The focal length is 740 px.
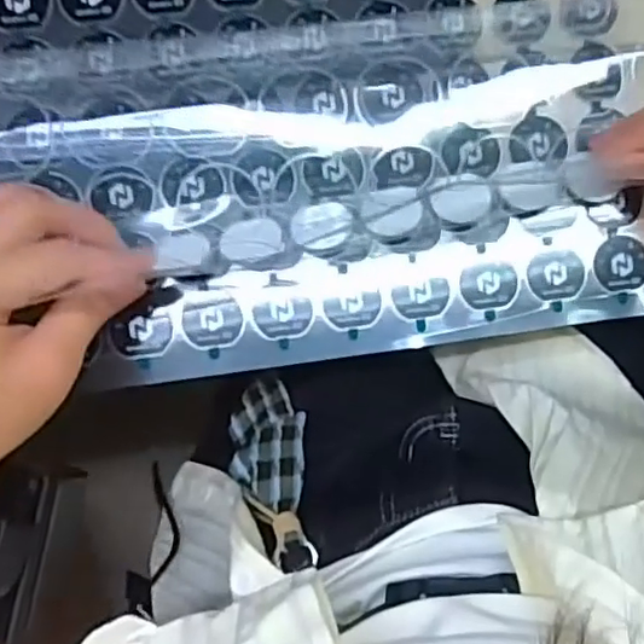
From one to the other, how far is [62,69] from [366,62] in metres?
0.124

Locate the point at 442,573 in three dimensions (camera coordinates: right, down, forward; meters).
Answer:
(0.053, 0.109, 0.310)

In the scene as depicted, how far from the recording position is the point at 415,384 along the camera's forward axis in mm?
454

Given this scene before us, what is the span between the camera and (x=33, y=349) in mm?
280

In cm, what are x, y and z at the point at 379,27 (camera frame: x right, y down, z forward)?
(2.7, -12.2, 31.8)

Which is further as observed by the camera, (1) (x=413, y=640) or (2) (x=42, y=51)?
(2) (x=42, y=51)

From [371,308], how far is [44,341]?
0.123 meters

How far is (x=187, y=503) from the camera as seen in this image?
456mm

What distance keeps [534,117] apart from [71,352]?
206mm

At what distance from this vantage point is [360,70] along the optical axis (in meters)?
0.317

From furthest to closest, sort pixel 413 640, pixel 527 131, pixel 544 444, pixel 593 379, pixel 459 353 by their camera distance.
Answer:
pixel 459 353 > pixel 593 379 > pixel 544 444 > pixel 527 131 > pixel 413 640

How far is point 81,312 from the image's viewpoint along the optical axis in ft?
0.946

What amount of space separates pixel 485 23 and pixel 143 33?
14.1 centimetres

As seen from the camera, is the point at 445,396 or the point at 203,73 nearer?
the point at 203,73

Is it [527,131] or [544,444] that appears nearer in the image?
[527,131]

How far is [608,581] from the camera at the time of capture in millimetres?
231

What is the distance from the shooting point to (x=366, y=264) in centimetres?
31.4

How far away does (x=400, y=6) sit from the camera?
1.044 ft

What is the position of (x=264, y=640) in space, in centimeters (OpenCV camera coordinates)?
(-1.8, 10.5, 24.3)

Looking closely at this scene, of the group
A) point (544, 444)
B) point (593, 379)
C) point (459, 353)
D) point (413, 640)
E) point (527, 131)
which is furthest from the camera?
point (459, 353)

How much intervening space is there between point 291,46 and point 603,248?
156mm

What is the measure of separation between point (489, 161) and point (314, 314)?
0.321ft

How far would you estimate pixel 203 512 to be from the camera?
43.9cm
